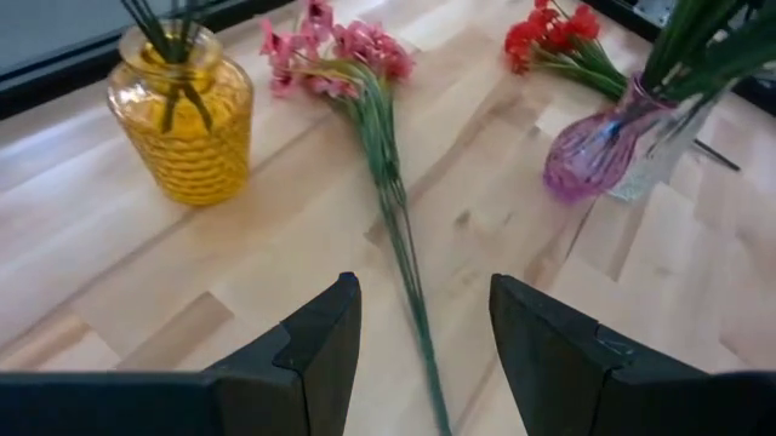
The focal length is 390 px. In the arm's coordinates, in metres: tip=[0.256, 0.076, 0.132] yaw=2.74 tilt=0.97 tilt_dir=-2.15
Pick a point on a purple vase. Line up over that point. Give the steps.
Purple vase: at (594, 145)
Spot straight below the gripper: (346, 391)
Offset right in the image ~ 0.169 m
Offset up in the image ~ 0.172 m
Image right, in the arm's axes = (cos(yaw), sin(yaw)) = (cos(2.74), sin(2.74)) = (-0.920, 0.391)
Image up, in the arm's axes = (-sin(yaw), cos(yaw)) = (-0.391, -0.920)
Move = offset right * image right + offset up * image up = 0.169 * (-0.920, 0.391) + 0.172 * (-0.391, -0.920) = (-0.223, -0.092) m
Target = tip + move = (0.256, 0.076) + (-0.223, -0.092) = (0.033, -0.016) m
Length of the move = sqrt((-0.223)**2 + (-0.092)**2) = 0.241 m
Already lined up (within 0.02 m)? 0.241 >= 0.02, so no
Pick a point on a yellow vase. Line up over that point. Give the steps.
Yellow vase: at (182, 104)
Spot straight below the gripper: (346, 391)
Offset right in the image ~ -0.107 m
Offset up in the image ~ 0.117 m
Image right, in the arm's axes = (cos(yaw), sin(yaw)) = (cos(2.74), sin(2.74)) = (-0.920, 0.391)
Image up, in the arm's axes = (-sin(yaw), cos(yaw)) = (-0.391, -0.920)
Move = offset right * image right + offset up * image up = -0.107 * (-0.920, 0.391) + 0.117 * (-0.391, -0.920) = (0.053, -0.149) m
Target = tip + move = (0.256, 0.076) + (0.053, -0.149) = (0.309, -0.073) m
Length of the move = sqrt(0.053**2 + (-0.149)**2) = 0.158 m
Already lined up (within 0.02 m)? 0.158 >= 0.02, so no
